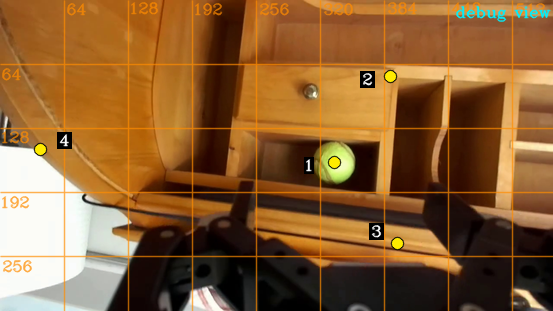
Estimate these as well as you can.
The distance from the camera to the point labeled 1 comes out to 455 millimeters.
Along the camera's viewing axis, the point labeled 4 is 306 millimeters out.
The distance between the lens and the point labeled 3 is 365 millimeters.
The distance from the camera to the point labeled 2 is 415 millimeters.
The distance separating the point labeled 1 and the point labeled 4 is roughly 344 millimeters.
